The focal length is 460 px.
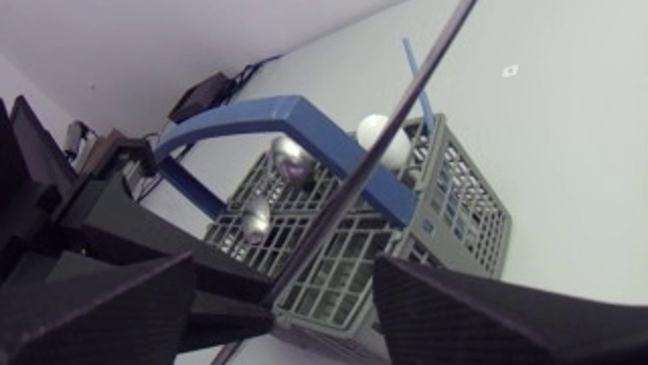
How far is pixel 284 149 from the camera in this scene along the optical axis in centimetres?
33.1

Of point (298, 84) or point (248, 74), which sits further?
point (248, 74)

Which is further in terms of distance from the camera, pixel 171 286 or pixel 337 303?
pixel 337 303

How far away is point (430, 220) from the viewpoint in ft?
0.824

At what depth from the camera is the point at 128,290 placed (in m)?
0.075

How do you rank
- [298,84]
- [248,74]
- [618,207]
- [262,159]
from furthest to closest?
1. [248,74]
2. [298,84]
3. [262,159]
4. [618,207]

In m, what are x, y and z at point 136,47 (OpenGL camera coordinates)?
(-0.624, 0.446, -1.400)

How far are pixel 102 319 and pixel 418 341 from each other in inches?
2.53

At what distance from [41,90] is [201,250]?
2877 mm

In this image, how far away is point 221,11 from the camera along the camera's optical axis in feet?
3.417

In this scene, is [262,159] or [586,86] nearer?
[586,86]

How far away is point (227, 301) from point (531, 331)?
0.114 metres

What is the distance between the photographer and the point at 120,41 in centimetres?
140.9

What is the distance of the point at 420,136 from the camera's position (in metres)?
0.284

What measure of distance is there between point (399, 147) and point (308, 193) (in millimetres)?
87

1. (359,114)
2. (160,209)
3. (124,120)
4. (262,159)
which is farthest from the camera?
(124,120)

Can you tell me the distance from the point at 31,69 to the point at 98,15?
1275 mm

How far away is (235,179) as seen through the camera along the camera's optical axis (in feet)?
2.583

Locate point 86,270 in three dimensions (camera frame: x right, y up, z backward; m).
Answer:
(-0.080, -0.031, -0.140)

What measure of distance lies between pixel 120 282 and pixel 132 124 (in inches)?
88.28

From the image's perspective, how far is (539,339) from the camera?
0.052m

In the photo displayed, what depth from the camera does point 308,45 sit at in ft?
3.240

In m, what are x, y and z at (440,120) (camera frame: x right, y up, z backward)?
(0.072, 0.037, -0.277)
